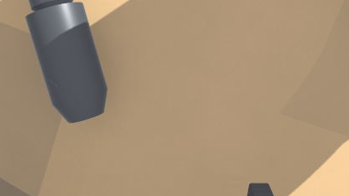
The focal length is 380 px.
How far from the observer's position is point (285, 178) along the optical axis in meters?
0.133

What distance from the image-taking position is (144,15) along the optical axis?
0.124 metres

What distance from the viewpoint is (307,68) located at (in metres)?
0.128

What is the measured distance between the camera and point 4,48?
0.408 feet

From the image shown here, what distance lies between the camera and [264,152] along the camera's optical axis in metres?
0.132

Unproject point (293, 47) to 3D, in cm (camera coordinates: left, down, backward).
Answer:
(-3.9, -1.7, -12.7)

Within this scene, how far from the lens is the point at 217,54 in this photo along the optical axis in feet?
0.416

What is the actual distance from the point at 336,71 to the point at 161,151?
64 millimetres

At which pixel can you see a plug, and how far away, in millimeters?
(63, 43), 107 millimeters

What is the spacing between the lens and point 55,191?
132 mm

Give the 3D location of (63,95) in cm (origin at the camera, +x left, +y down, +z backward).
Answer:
(3.3, -0.1, -10.9)

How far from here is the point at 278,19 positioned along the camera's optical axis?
12.6 centimetres
